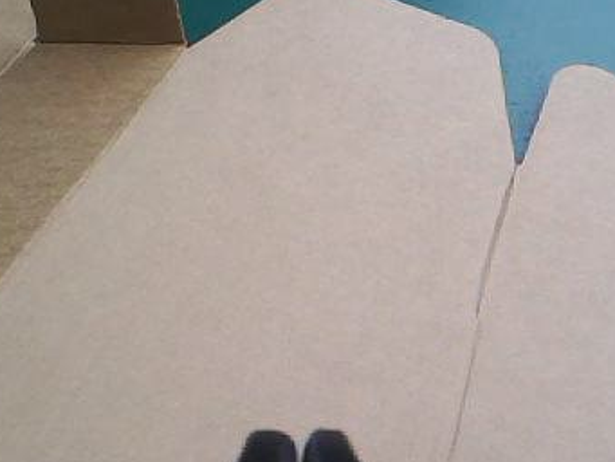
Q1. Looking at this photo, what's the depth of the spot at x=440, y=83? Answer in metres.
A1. 0.500

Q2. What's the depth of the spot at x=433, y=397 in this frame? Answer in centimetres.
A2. 34.9

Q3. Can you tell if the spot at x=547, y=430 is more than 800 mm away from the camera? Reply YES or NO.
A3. NO

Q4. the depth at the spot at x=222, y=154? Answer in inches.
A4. 17.4

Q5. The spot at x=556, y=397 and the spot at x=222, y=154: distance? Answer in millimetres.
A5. 196

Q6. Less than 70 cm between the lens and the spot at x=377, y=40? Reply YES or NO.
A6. YES

